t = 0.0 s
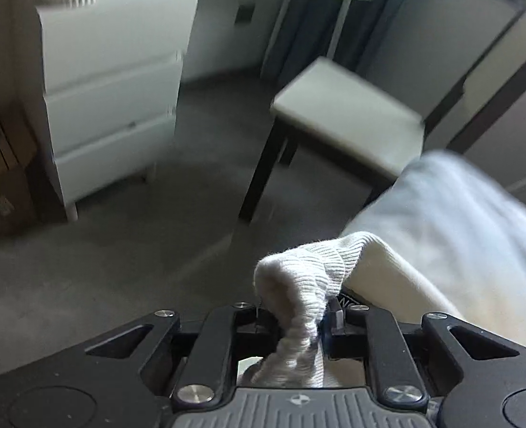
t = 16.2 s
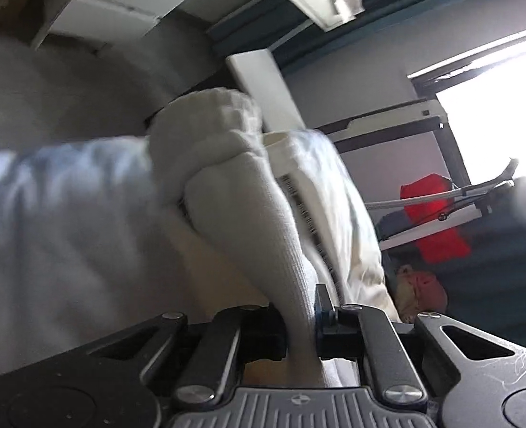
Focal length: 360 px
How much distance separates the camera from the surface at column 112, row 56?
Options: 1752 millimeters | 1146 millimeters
1146 millimeters
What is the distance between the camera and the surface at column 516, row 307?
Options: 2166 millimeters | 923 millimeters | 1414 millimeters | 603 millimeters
1414 millimeters
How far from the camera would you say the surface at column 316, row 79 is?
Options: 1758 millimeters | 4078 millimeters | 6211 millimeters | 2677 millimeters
1758 millimeters
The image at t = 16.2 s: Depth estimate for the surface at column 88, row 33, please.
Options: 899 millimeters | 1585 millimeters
899 millimeters
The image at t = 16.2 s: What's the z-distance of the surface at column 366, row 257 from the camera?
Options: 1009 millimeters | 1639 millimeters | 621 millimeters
621 millimeters
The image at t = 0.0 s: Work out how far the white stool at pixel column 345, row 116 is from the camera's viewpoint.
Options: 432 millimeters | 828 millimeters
828 millimeters
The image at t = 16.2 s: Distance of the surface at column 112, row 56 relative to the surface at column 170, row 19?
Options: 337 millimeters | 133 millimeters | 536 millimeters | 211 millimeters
536 millimeters
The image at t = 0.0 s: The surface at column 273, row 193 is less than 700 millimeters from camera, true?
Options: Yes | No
No
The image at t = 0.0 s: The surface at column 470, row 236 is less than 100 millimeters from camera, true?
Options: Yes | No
No
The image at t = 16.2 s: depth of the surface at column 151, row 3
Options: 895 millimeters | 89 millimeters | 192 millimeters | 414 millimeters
895 millimeters
